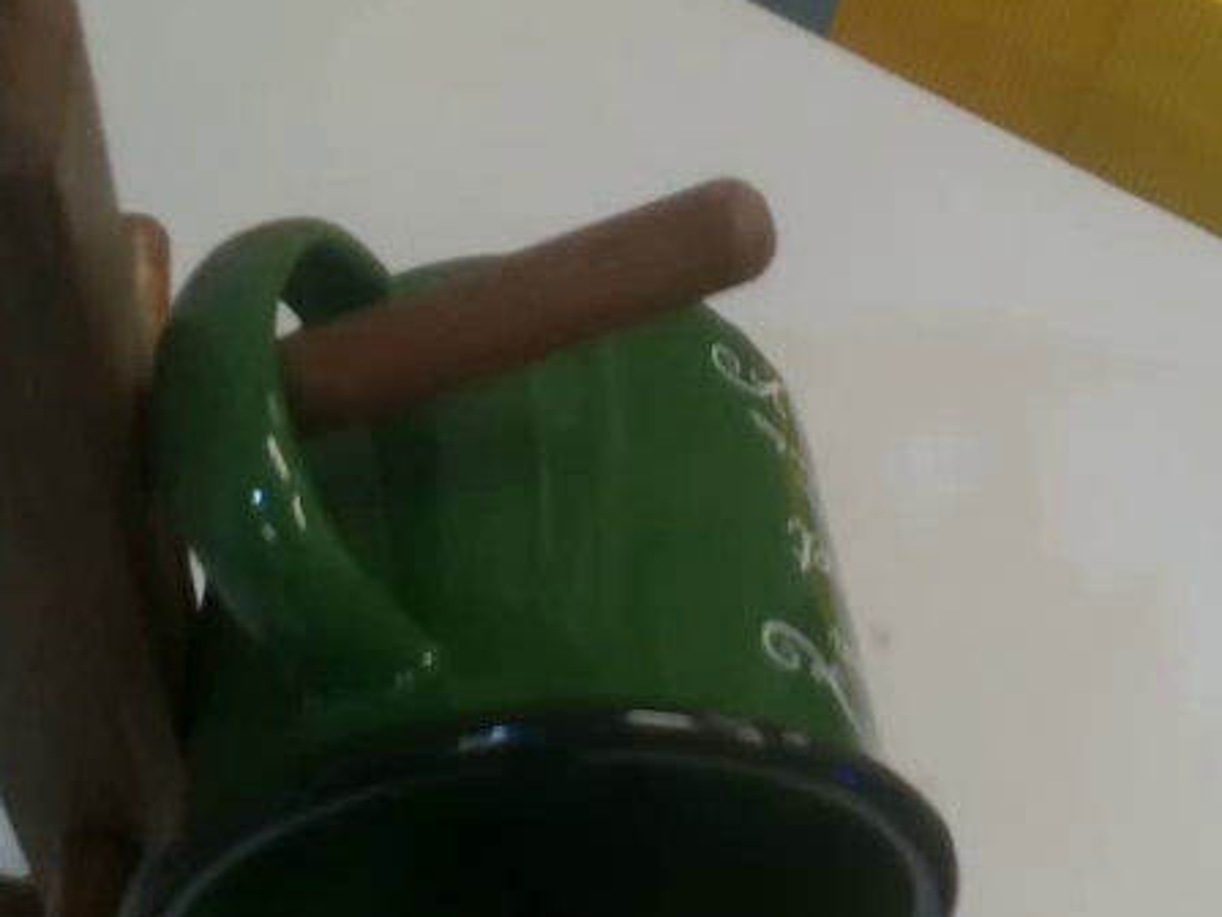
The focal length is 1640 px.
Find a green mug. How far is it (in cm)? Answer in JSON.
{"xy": [527, 721], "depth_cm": 15.1}
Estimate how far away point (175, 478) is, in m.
0.148
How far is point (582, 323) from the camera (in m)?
0.145
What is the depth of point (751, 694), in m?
0.160
